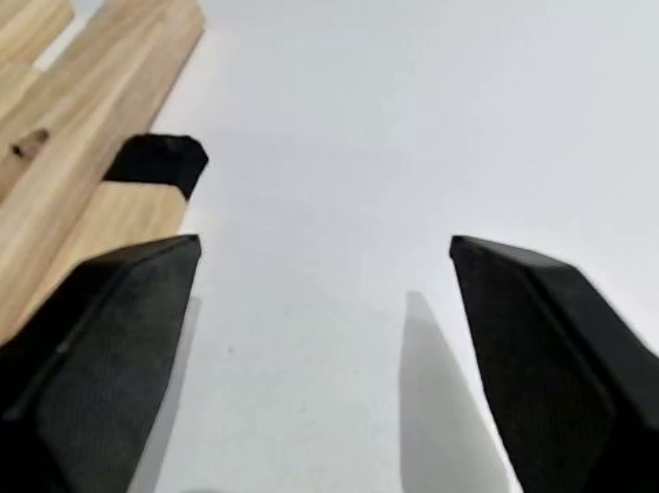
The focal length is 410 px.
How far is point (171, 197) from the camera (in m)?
0.124
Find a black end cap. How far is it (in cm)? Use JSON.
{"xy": [156, 162], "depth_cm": 13.1}
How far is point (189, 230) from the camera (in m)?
0.125
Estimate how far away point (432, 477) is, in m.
0.086
